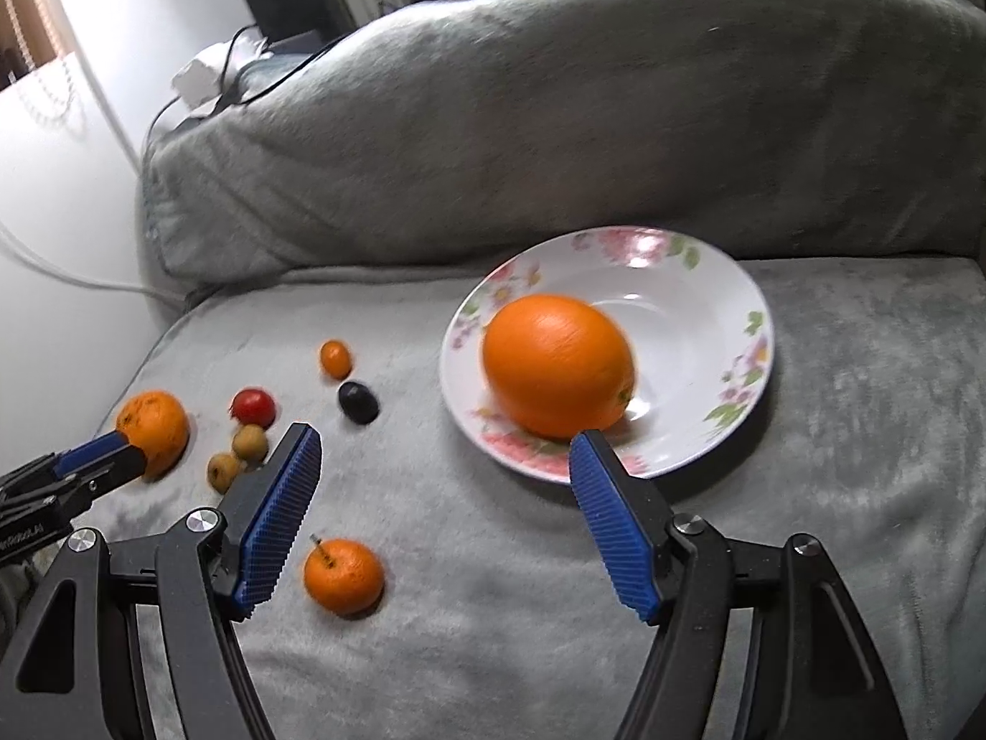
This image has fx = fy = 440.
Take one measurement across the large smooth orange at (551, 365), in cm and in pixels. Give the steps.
Actual size ≈ 6.4 cm
Endpoints: (490, 383), (628, 344)
Apparent size = sqrt((628 - 490)^2 + (383 - 344)^2) = 143 px
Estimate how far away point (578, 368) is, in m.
0.172
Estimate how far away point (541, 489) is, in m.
0.197
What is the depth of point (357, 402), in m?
0.265
